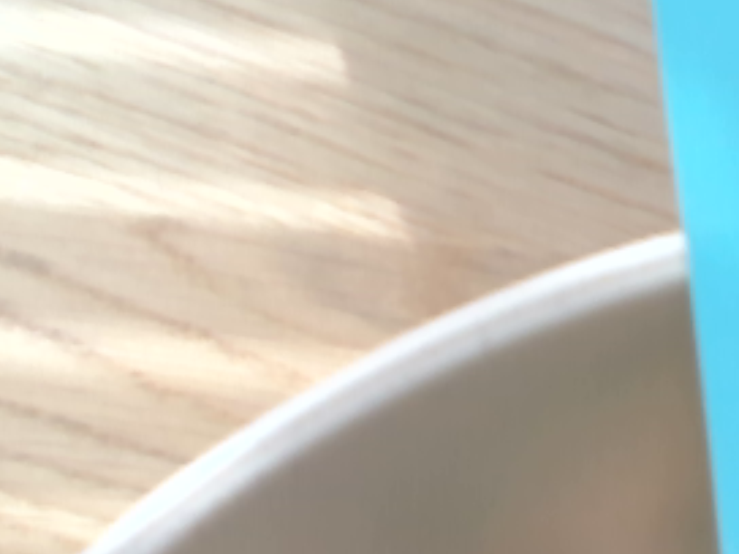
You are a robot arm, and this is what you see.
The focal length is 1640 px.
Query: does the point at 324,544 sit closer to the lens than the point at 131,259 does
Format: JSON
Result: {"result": true}
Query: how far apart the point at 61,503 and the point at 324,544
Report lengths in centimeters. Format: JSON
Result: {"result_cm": 8.1}
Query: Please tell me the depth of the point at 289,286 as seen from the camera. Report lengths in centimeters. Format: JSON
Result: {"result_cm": 21.5}
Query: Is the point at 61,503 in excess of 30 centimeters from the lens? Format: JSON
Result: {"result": false}
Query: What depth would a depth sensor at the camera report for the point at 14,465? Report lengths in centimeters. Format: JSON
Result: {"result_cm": 21.0}
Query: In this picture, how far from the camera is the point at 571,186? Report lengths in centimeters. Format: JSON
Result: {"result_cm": 21.7}
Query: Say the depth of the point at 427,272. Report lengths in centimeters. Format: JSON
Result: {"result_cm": 21.4}
